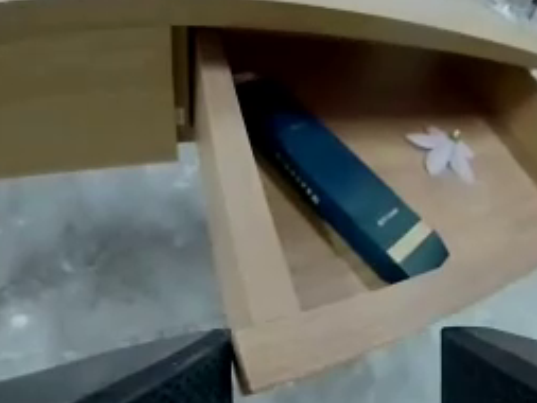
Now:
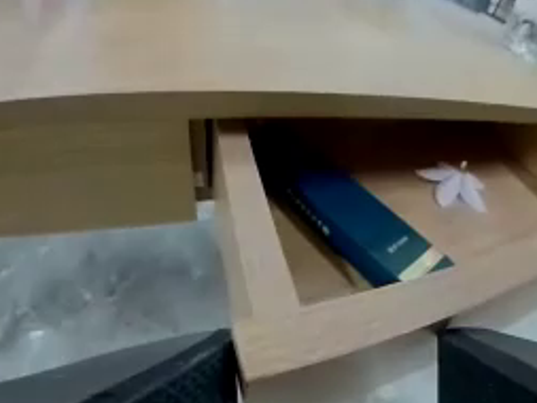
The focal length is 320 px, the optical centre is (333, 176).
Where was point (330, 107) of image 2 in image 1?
[313, 21]
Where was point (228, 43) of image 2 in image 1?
out of view
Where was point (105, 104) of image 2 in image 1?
[89, 8]
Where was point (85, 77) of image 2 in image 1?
out of view
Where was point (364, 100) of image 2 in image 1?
[346, 17]
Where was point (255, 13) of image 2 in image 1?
out of view
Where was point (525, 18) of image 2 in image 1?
out of view
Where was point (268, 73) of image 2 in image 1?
out of view
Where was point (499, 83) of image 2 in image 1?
[480, 26]
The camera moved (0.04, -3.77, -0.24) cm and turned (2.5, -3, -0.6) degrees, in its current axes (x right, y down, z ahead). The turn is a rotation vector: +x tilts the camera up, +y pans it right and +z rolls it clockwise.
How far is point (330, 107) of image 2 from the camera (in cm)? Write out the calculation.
Match in image 1: (313, 21)
Lens distortion: too large to triangulate
Depth: about 16.3 cm
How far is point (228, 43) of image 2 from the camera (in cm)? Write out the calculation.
Match in image 1: out of view, so can't triangulate
Depth: about 17.7 cm
